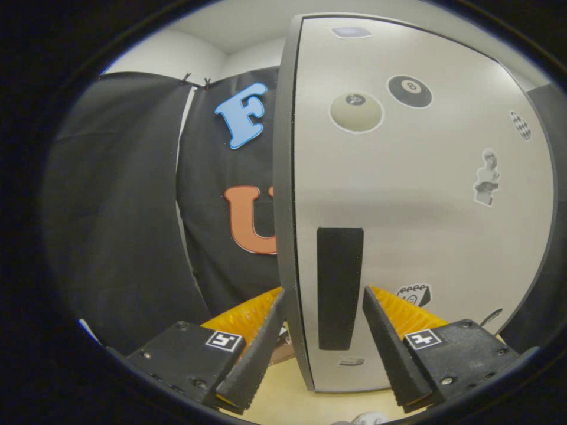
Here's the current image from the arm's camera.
Query: I need the actual distance from the black vertical handle strip at pixel (339, 283) to the shoe cabinet door at pixel (420, 195), not the on-screen one. Tell me briefly.
Result: Approximately 105 millimetres.
Query: I need the actual distance from the surface at (359, 298) to the surface at (332, 212), not the on-screen one. Tell me briefly.
Result: Approximately 89 millimetres.
Query: I need the actual distance from the surface at (298, 229) to the surface at (265, 195), not the on-screen one. Tell me briefly.
Result: Approximately 590 millimetres.
Query: I need the actual distance from the surface at (427, 222) to the surface at (348, 207), not the on-screen one. Tell me briefly.
Result: Approximately 67 millimetres.
Query: In this image, is the black vertical handle strip at pixel (339, 283) over 200 millimetres away from the camera? (Y/N)
Result: N.
